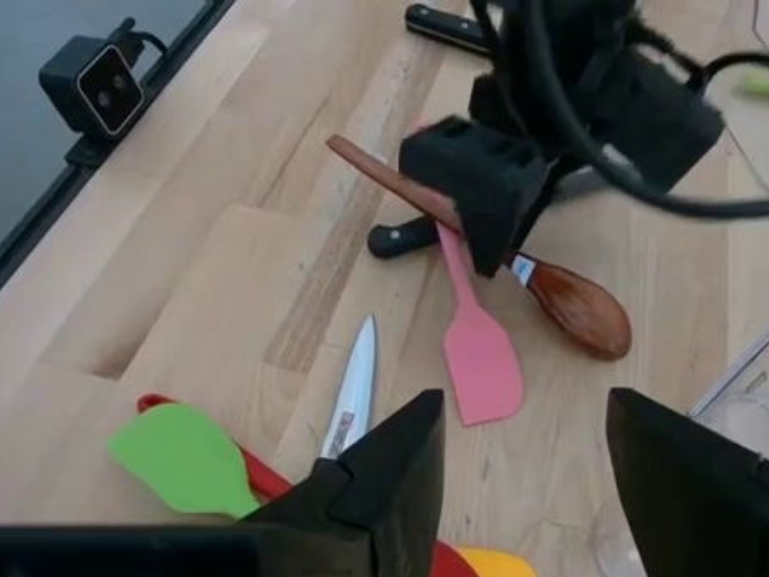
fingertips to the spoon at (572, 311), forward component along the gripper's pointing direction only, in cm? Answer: 20.9
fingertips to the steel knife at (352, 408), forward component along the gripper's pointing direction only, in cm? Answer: 16.8
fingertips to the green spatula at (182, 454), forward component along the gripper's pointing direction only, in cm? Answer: 12.3
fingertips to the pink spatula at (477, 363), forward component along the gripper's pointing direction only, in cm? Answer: 19.3
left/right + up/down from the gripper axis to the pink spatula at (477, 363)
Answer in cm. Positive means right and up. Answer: -0.7, -8.1
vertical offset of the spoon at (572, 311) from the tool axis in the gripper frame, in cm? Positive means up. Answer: -5.5
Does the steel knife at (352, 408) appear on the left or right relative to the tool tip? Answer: left
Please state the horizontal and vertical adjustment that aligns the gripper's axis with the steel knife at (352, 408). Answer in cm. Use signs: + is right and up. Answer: -7.4, -9.6
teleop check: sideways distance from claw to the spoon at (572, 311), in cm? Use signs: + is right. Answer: +4.8
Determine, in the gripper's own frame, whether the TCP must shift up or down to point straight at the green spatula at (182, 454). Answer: down
